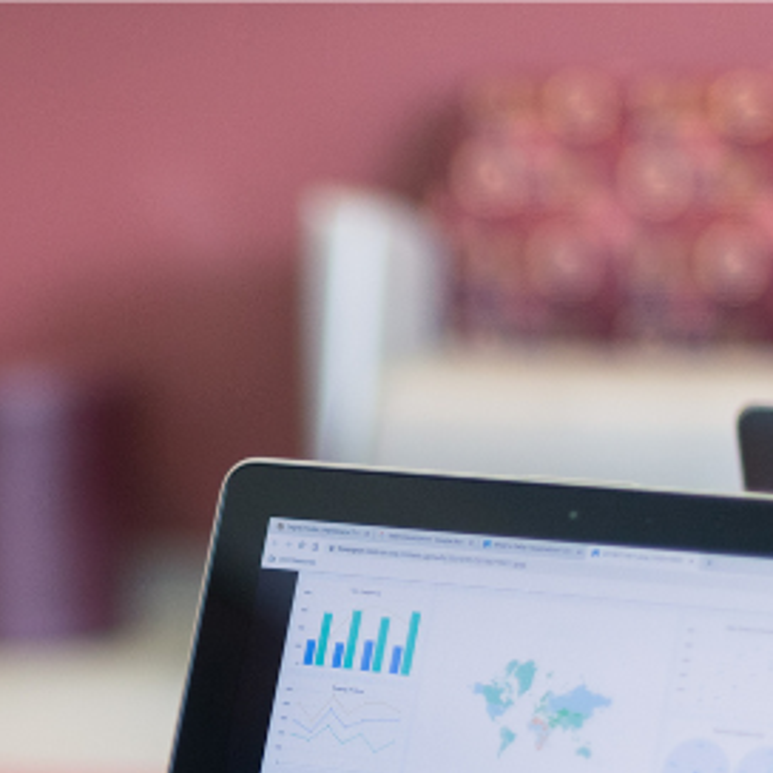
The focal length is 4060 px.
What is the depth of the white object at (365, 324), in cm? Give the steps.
Endpoints: (367, 190), (367, 462)
Physical size ≈ 36.4 cm
Apparent size = 462 − 190 = 272 px
Distance = focal length × physical size / apparent size = 4060 × 36.4 / 272 = 543.3 cm
